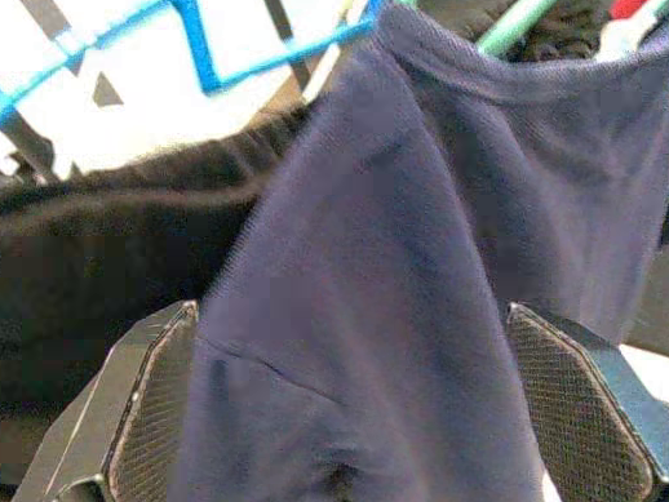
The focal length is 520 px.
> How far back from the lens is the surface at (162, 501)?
Approximately 7.6 cm
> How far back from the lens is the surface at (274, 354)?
Approximately 12.6 cm
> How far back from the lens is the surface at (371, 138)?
Approximately 11.6 cm
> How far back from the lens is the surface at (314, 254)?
Approximately 12.1 cm
